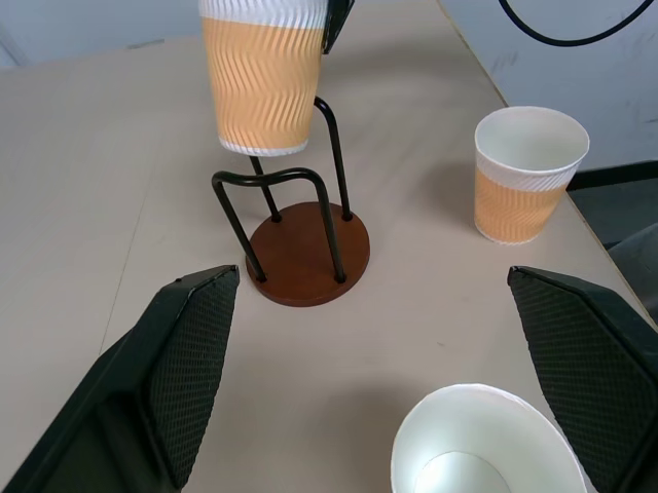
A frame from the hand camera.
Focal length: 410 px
real distance point (101,361) to point (610,420) (mm) ... 83
depth at point (101,361) (mm) ... 63
Distance (point (169,365), point (175,461)) (mm) ... 18
point (437,413) depth from viewpoint (mm) ... 183
point (175,461)/point (580,268) farther from lens ... point (580,268)
